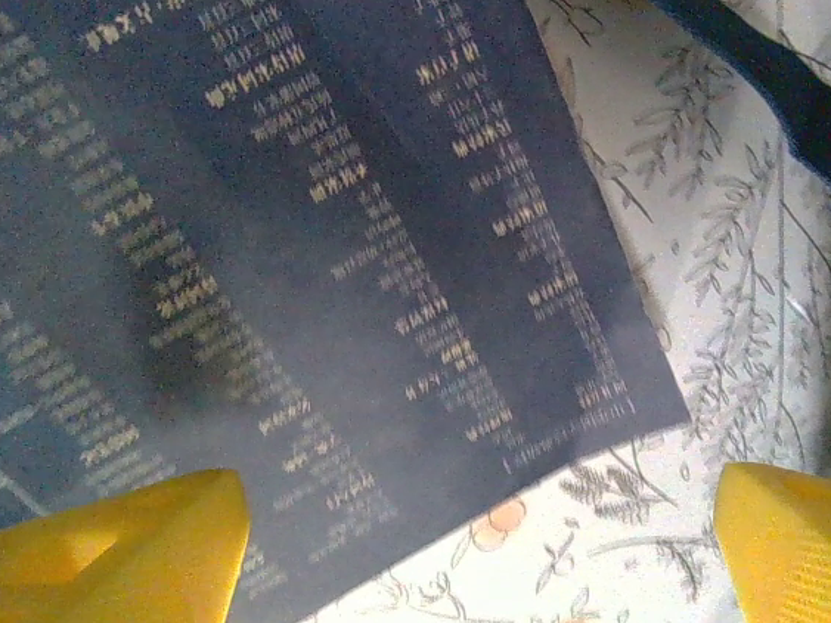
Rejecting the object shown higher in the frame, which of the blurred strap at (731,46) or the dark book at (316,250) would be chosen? the dark book
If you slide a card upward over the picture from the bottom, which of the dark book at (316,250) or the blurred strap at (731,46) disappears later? the blurred strap
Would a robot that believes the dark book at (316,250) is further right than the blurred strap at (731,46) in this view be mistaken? yes
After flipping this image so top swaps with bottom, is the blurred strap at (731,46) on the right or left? right
